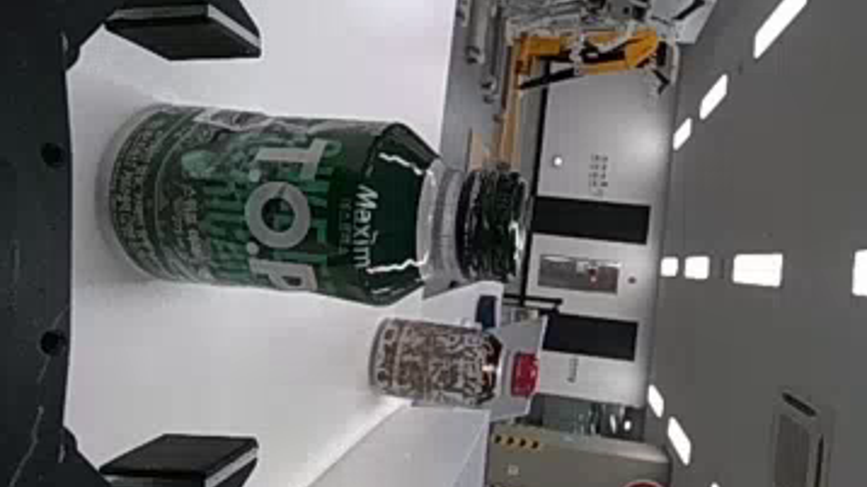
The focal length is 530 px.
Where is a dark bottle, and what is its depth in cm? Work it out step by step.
Pixel: (262, 202)
Endpoints: (310, 291), (324, 120)
Size in the image = sqrt((324 - 310)^2 + (291 - 120)^2) = 172 px
True size ≈ 5.6 cm
Depth = focal length * true size / size in the image = 530 * 5.6 / 172 = 17.3 cm
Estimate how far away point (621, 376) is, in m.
7.277
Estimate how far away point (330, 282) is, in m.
0.167
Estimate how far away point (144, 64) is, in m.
0.187
